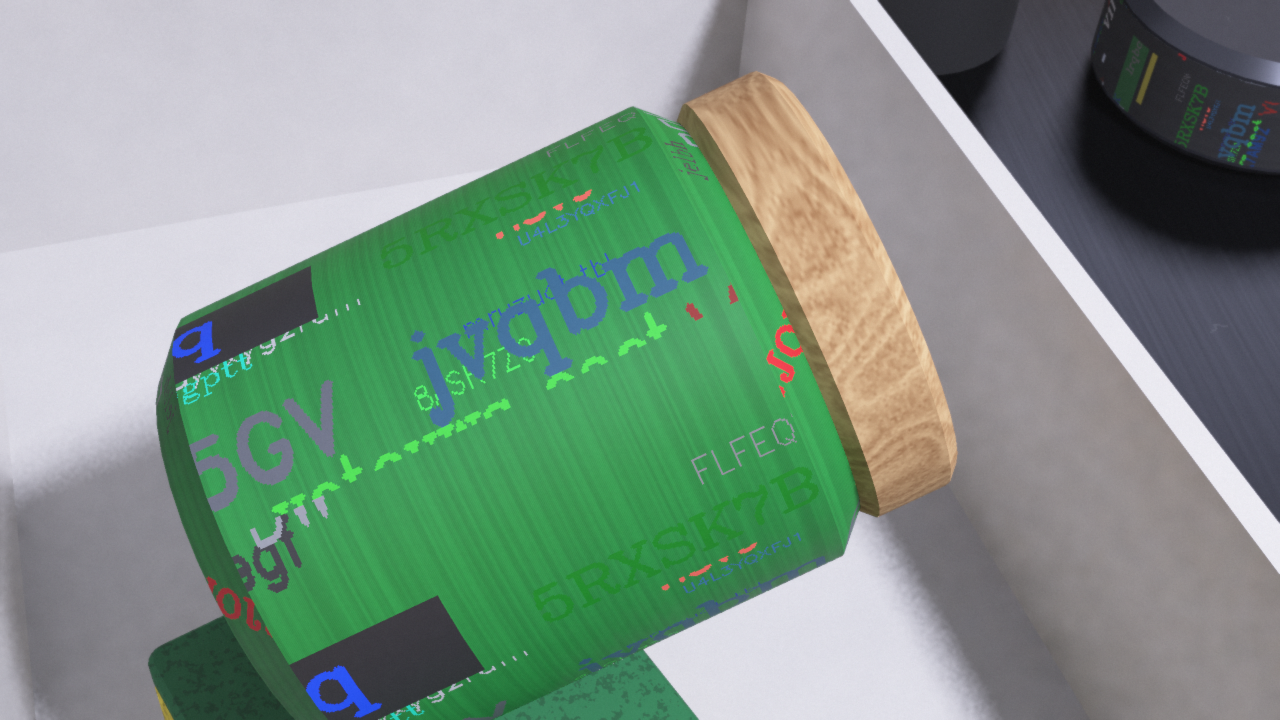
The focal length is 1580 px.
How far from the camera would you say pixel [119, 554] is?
316 mm
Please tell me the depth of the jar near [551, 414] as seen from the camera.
198 mm
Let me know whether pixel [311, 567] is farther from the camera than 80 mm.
yes
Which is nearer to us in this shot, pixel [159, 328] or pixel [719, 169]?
pixel [719, 169]
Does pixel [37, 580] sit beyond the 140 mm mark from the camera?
yes
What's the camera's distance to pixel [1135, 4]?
423 mm
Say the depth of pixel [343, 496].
198 mm
